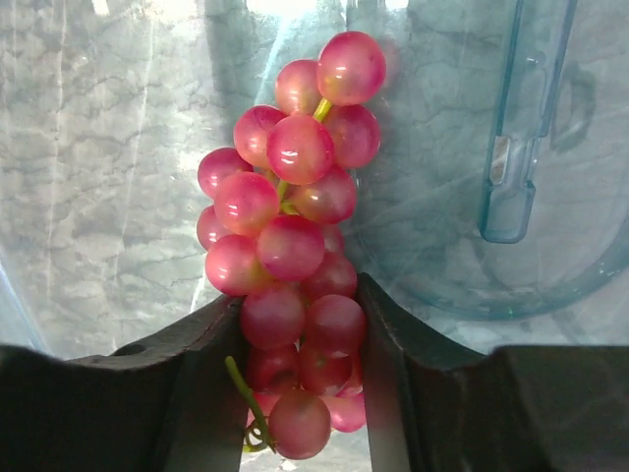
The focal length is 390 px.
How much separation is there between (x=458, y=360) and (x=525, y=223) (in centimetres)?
7.9

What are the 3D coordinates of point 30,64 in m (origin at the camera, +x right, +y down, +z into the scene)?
(-0.110, -0.064, 0.144)

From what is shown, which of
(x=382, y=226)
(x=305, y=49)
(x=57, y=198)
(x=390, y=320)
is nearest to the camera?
(x=390, y=320)

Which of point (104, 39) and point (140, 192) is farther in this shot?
point (140, 192)

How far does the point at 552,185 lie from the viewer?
122mm

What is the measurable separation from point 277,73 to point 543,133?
8.5 centimetres

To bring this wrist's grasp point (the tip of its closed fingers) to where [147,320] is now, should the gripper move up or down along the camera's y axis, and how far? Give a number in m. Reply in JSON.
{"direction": "down", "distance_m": 0.025}

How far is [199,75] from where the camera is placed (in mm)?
132

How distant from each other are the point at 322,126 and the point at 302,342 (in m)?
0.062

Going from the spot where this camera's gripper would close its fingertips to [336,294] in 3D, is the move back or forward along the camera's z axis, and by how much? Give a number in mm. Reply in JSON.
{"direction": "back", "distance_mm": 34}

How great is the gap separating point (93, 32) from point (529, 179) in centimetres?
15.6

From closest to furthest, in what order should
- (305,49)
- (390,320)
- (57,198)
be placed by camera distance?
(390,320)
(305,49)
(57,198)

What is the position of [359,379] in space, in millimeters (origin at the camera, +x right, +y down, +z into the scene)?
(11, 44, 118)

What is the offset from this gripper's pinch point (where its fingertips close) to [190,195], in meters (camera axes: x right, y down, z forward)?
(-0.048, -0.034, 0.005)

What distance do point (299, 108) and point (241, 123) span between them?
0.060 ft

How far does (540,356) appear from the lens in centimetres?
3.3

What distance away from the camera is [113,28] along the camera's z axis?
0.131 metres

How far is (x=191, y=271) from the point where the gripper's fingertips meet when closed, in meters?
0.058

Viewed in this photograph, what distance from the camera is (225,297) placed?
0.367 feet

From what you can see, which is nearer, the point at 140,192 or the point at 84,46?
the point at 84,46

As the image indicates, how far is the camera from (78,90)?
145 millimetres

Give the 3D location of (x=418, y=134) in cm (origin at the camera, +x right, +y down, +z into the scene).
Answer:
(3.1, -3.2, 12.4)

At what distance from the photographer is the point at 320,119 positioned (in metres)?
0.107

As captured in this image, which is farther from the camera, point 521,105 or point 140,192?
point 140,192

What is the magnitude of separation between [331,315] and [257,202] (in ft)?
0.124

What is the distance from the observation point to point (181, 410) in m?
0.062

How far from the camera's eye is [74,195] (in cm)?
16.8
